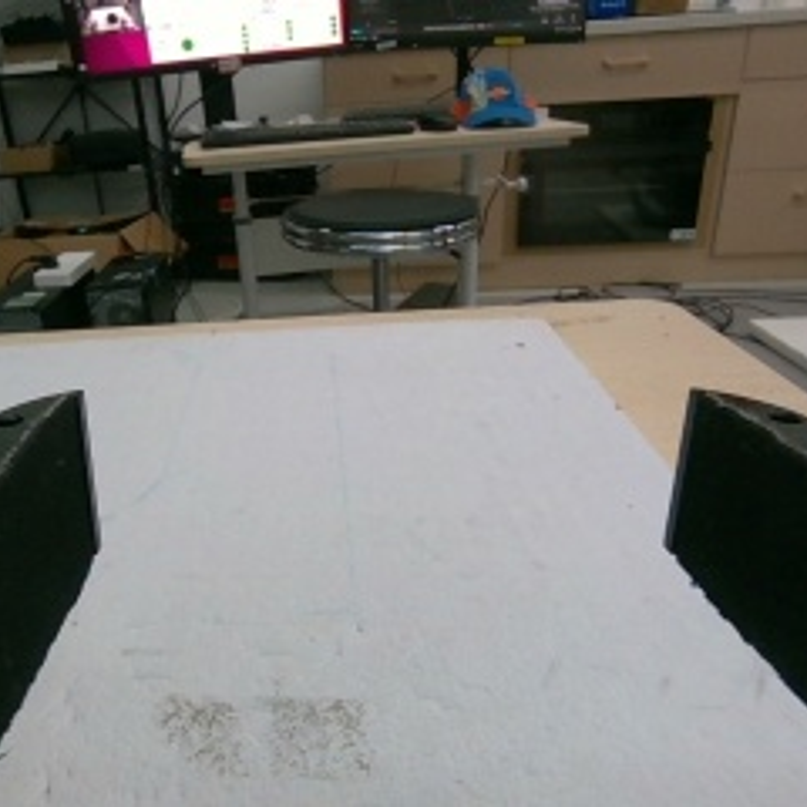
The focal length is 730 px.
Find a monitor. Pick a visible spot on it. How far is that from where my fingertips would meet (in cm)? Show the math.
Where the fingertips would meet: at (363, 445), depth ≈ 11.2 cm
Monitor: at (139, 35), depth ≈ 163.8 cm
Ahead = object depth − fingertip depth = 163.8 − 11.2 = 152.6 cm
Right of the fingertips ≈ -38.2 cm
Down from the fingertips ≈ -83.3 cm
Straight-line distance = √(ahead² + right² + down²) = √(152.6² + (-38.2)² + (-83.3)²) = 178.0 cm
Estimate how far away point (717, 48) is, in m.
2.348
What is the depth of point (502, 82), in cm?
155.8
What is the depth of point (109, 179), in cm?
319.6
